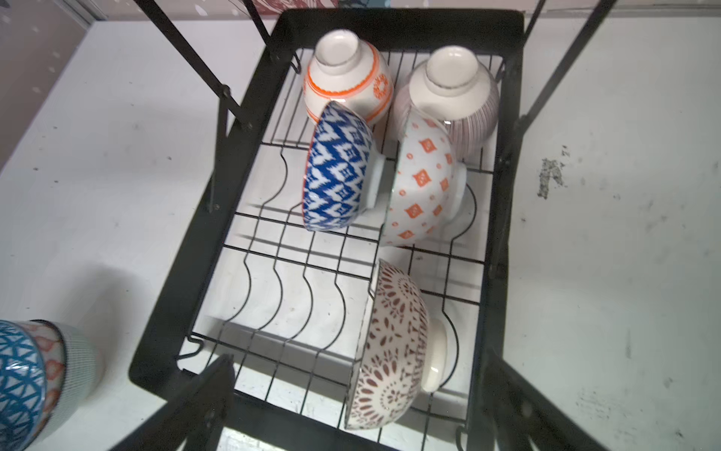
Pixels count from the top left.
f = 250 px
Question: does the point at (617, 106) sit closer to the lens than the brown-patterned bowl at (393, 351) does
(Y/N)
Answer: N

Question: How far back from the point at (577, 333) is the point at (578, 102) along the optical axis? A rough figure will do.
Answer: 6 cm

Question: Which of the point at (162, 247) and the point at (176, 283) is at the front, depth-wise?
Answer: the point at (176, 283)

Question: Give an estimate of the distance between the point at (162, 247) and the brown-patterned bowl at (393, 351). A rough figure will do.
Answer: 33 cm

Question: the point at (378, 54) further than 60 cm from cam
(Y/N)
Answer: N

